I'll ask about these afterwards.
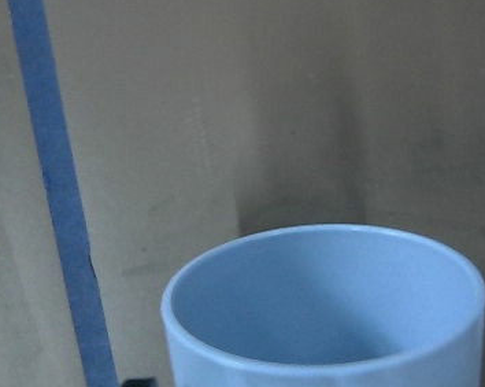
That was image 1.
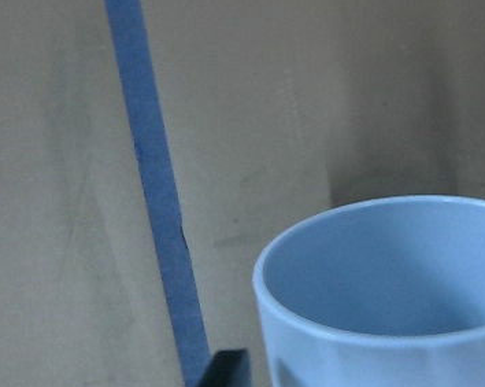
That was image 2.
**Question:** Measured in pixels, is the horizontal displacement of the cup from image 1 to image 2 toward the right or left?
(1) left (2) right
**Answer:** 2

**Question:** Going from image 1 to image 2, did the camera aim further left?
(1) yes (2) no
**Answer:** 1

